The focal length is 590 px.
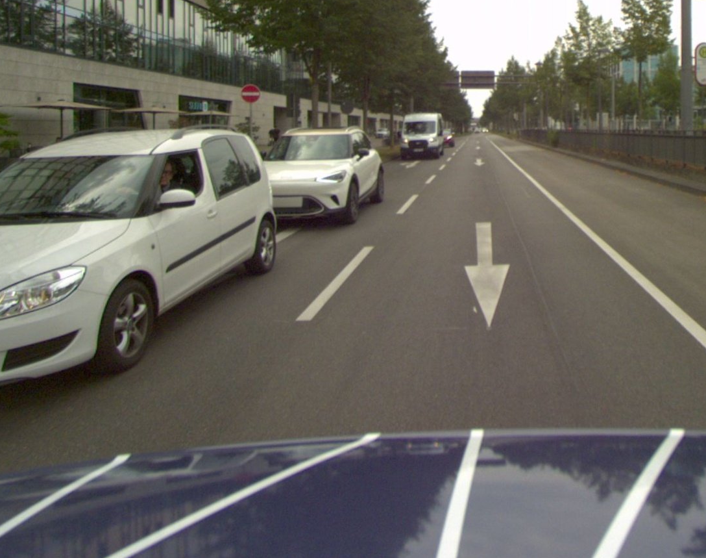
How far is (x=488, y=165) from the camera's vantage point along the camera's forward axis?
2377 cm

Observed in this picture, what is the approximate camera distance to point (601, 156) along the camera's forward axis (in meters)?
22.7

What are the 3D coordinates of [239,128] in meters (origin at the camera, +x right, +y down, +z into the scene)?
(-8.26, -11.26, 45.74)

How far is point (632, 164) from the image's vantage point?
17983mm

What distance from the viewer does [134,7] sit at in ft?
116

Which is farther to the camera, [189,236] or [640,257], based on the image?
[640,257]

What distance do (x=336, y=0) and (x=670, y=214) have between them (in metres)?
12.8

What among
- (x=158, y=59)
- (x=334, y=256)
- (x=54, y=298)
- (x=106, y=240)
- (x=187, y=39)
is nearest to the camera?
(x=54, y=298)

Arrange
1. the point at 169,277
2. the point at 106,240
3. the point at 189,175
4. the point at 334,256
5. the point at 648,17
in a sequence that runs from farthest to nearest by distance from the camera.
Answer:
the point at 648,17 > the point at 334,256 > the point at 189,175 > the point at 169,277 > the point at 106,240

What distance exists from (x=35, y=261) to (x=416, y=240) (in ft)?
18.0

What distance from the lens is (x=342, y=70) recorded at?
2827cm

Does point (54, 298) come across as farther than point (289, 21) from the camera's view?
No

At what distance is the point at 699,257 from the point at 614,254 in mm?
1015

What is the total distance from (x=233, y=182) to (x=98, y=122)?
94.7ft

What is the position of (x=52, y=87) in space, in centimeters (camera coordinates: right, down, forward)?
(-1304, -865, 2838)

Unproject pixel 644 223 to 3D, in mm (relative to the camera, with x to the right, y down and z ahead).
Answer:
(4790, -800, 9098)

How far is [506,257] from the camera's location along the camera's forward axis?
742 centimetres

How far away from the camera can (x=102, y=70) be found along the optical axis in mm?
31402

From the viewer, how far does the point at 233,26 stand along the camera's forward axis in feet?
71.8

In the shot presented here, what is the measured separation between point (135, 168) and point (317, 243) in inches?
171

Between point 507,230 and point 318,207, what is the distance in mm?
2981

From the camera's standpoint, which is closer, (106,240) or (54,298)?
(54,298)

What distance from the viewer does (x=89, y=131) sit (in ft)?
106
